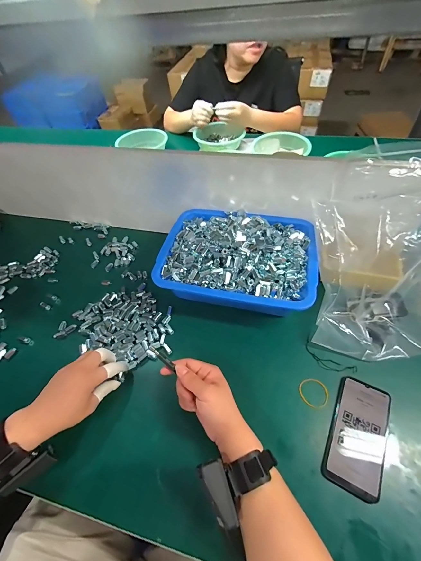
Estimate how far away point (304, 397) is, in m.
0.42
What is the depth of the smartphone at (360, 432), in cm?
38.0
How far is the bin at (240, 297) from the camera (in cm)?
53.3
